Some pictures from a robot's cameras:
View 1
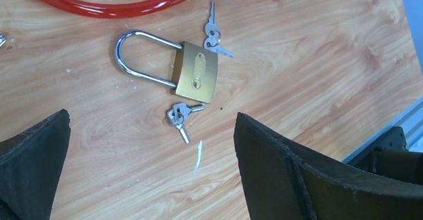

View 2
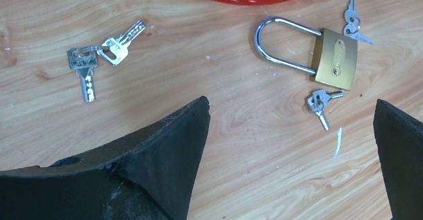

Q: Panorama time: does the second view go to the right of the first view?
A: no
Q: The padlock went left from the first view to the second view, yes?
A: no
